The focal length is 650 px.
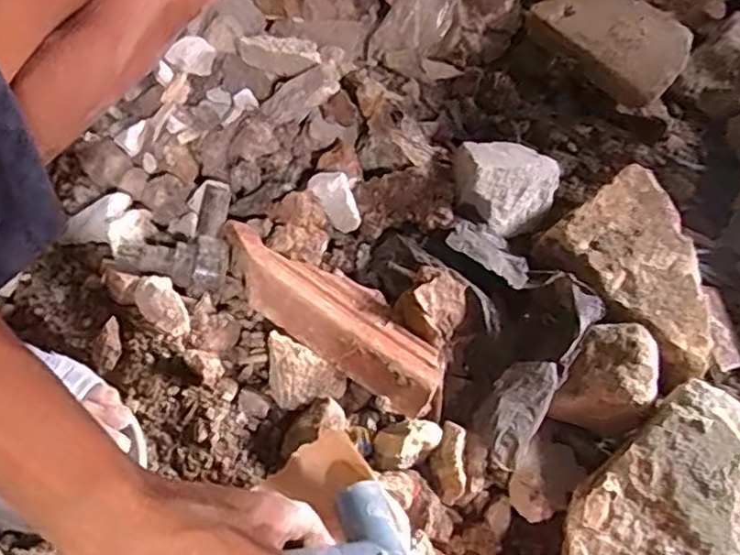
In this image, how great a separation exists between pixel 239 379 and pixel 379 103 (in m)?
0.27

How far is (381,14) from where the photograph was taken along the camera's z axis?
791mm

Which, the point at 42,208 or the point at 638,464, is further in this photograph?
the point at 638,464

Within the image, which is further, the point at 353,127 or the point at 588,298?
the point at 353,127

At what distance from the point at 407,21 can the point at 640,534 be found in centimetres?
56.9

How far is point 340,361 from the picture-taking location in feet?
1.62

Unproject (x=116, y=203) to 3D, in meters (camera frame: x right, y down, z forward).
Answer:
(-0.216, -0.063, 0.557)

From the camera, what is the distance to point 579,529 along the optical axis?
1.489 feet

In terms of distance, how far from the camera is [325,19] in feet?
2.25

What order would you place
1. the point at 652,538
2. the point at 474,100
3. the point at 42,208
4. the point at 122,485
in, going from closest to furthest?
the point at 122,485
the point at 42,208
the point at 652,538
the point at 474,100

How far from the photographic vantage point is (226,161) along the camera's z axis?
0.58 metres

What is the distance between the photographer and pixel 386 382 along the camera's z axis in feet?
1.60

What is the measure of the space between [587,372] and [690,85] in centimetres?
44.6

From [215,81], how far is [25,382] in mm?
416

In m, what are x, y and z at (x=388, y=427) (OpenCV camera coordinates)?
(0.014, 0.114, 0.499)

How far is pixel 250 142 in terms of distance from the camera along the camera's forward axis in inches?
23.12

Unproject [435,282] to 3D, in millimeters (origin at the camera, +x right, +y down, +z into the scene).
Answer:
(51, 4, 517)

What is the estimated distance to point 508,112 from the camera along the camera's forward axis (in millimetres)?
700

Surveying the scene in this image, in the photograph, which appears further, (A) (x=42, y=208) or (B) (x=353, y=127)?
(B) (x=353, y=127)

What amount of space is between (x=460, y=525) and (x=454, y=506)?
0.01m

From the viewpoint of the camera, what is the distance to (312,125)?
611 millimetres

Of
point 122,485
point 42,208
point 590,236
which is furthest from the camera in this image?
point 590,236

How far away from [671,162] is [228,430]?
55.1 centimetres
